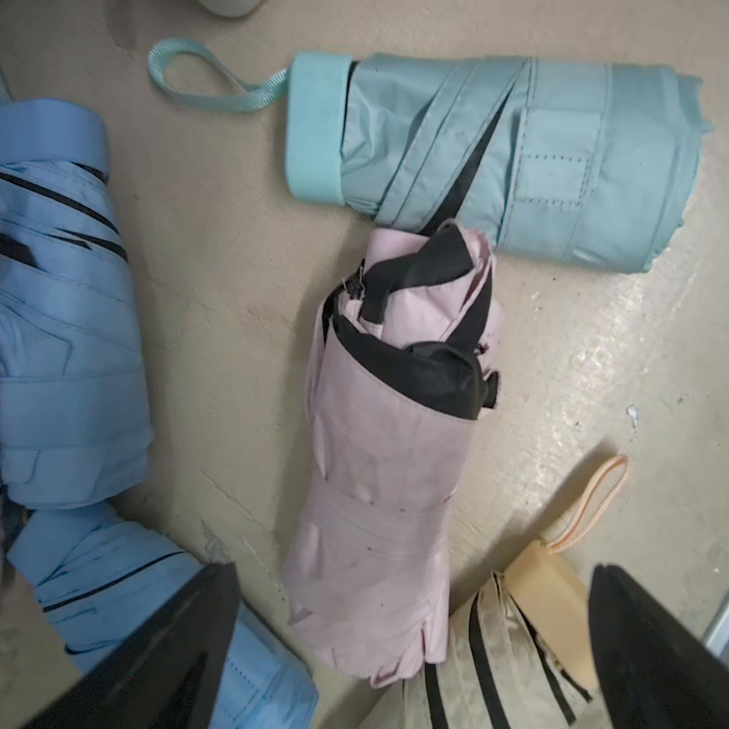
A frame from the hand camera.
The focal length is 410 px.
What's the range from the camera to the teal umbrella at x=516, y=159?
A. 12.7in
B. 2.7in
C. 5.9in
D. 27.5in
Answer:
C
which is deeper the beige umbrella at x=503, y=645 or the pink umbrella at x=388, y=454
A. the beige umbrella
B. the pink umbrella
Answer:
A
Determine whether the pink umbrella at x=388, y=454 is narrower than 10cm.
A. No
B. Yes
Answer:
B
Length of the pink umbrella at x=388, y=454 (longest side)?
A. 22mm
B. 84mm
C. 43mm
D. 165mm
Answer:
D
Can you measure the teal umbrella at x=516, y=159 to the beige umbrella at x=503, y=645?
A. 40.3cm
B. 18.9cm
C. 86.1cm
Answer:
B
